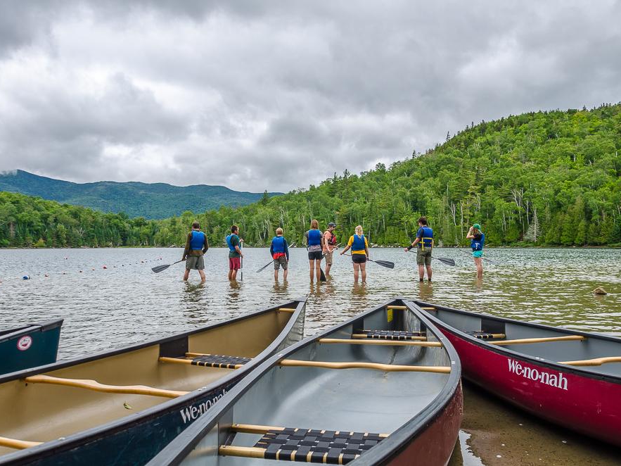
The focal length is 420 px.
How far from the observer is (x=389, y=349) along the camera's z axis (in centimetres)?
564

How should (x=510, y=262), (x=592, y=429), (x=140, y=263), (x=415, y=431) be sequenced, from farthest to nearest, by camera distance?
1. (x=140, y=263)
2. (x=510, y=262)
3. (x=592, y=429)
4. (x=415, y=431)

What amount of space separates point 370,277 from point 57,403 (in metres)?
17.2

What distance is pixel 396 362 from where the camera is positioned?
5487 mm

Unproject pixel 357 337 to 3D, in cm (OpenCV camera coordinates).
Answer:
(69, 154, 610)

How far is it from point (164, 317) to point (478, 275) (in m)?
13.2

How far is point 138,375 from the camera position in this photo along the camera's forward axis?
183 inches

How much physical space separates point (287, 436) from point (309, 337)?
209 centimetres

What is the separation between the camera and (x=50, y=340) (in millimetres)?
5847

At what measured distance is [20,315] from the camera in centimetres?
1049

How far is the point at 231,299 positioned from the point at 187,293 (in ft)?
8.02

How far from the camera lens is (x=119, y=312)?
10743 mm

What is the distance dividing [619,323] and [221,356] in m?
7.84

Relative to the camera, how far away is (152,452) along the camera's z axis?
2704mm

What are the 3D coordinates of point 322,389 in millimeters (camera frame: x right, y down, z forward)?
(130, 1676, 4458)

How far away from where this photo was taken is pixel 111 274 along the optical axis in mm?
26255

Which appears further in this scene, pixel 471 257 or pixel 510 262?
pixel 471 257

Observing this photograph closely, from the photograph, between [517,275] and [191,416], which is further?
[517,275]

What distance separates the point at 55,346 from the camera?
233 inches

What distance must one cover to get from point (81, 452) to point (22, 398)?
1833 mm

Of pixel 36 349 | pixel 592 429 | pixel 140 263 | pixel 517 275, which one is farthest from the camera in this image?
pixel 140 263

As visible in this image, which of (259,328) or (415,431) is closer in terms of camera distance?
(415,431)

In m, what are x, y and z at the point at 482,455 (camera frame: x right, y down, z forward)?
(1.48, 1.90, 3.53)
